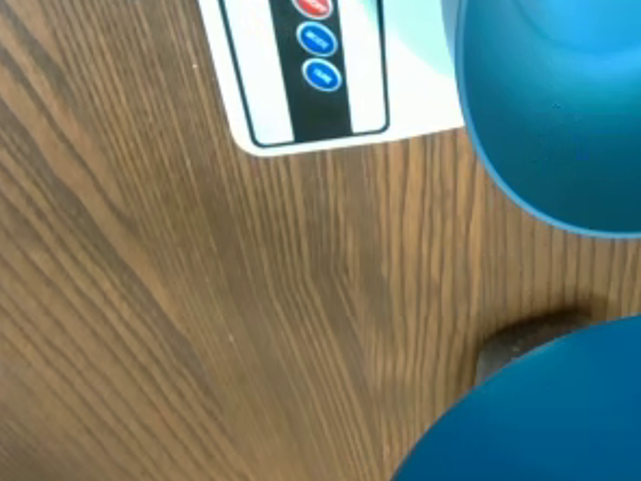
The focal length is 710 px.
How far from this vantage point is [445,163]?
1.091ft

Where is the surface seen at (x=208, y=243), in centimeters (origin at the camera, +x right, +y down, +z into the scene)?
(-5.1, 0.2, 33.7)

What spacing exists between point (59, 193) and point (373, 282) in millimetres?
160

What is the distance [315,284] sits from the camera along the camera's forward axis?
368 mm

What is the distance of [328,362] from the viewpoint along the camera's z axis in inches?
16.24

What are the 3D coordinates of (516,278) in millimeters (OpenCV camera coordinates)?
(113, 22, 397)

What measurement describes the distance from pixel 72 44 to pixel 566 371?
0.236 meters

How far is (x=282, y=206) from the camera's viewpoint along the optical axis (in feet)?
1.085

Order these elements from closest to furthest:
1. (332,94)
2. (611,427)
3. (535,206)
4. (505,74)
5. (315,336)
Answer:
(611,427)
(535,206)
(505,74)
(332,94)
(315,336)

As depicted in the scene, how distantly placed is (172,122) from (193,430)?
21.3 centimetres

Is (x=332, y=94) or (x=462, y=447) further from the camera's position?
(x=332, y=94)

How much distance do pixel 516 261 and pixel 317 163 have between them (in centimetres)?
13.8

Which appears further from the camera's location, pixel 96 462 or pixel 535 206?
pixel 96 462

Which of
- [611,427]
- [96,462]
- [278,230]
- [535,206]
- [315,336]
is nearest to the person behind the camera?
[611,427]

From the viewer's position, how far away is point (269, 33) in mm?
258

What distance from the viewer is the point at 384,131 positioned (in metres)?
0.289

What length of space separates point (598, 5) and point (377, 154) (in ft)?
0.370

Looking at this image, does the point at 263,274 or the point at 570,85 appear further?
the point at 263,274

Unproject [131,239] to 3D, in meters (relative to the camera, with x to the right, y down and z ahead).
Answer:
(-0.084, 0.000, 0.327)

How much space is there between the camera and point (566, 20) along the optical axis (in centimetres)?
25.1

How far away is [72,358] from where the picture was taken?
370 millimetres

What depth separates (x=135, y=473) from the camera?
0.448 meters

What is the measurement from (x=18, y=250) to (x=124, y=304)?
0.182 feet
